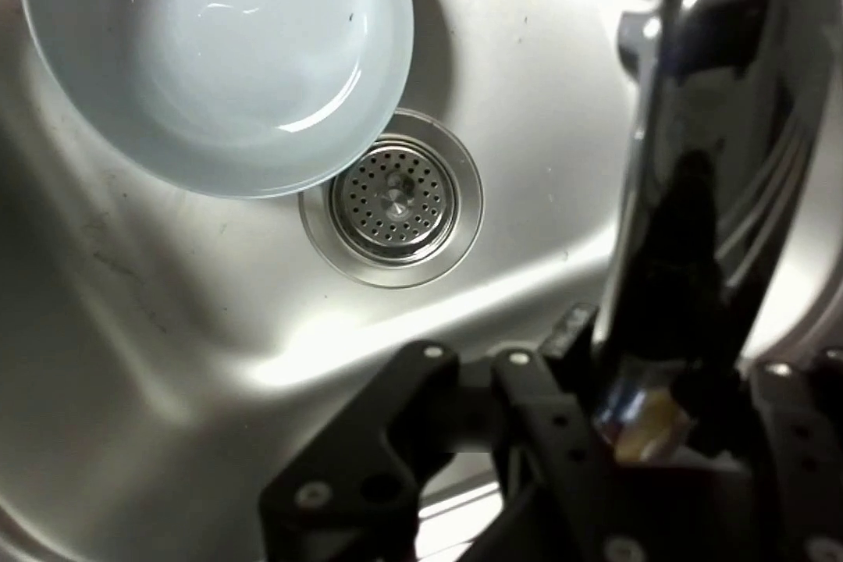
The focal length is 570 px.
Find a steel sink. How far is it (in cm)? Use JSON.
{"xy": [520, 101], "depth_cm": 37.4}
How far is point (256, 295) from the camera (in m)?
0.397
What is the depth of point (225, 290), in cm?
39.4
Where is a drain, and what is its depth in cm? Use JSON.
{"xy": [393, 196], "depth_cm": 38.6}
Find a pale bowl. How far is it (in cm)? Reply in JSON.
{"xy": [229, 94], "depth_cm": 35.0}
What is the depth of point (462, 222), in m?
0.394
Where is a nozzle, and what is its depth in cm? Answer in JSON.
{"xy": [725, 147], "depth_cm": 9.4}
